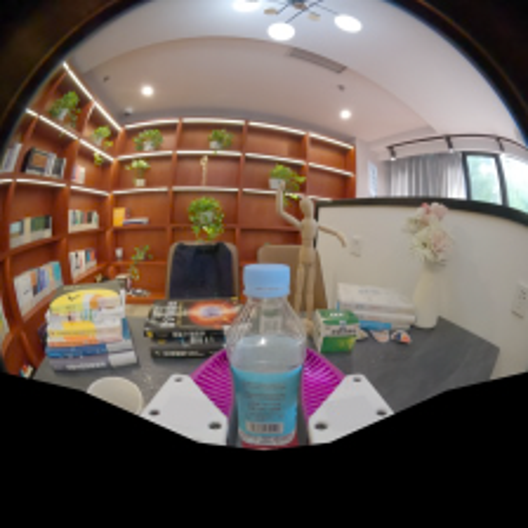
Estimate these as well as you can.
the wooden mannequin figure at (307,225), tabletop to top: 30.6cm
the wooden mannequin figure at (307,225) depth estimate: 44.6cm
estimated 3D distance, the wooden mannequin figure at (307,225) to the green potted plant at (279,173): 195.2cm
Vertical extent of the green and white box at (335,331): 7.5cm
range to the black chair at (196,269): 97.3cm
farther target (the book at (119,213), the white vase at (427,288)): The book
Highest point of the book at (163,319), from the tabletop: 4.8cm
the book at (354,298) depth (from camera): 52.0cm
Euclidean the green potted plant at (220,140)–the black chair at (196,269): 176.8cm
